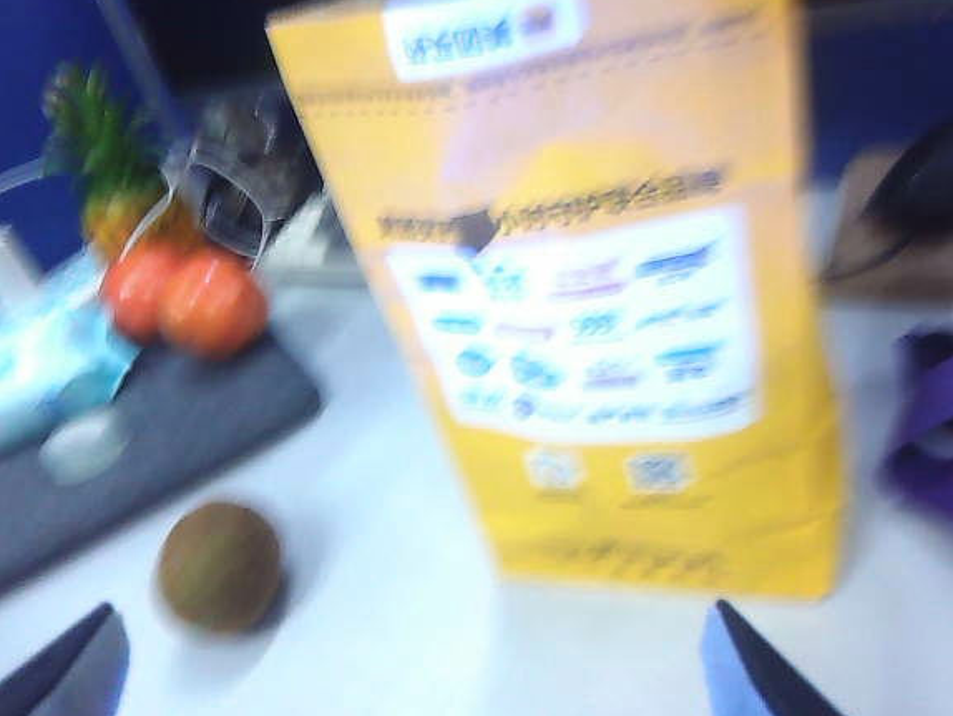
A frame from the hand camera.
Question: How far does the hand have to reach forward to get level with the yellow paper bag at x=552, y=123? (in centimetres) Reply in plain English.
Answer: The fingertips would come level with the yellow paper bag at x=552, y=123 after a forward move of 14.7 centimetres.

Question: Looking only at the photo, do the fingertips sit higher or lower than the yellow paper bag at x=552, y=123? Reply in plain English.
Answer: In the photo, the fingertips appear lower than the yellow paper bag at x=552, y=123.

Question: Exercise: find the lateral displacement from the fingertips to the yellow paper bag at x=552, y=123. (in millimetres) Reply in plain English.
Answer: The arm's lateral step to align the jaws with the yellow paper bag at x=552, y=123 is 24 millimetres to the right.

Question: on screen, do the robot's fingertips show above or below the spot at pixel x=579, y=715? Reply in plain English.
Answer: The robot's fingertips appear above the spot at pixel x=579, y=715 in the camera image.

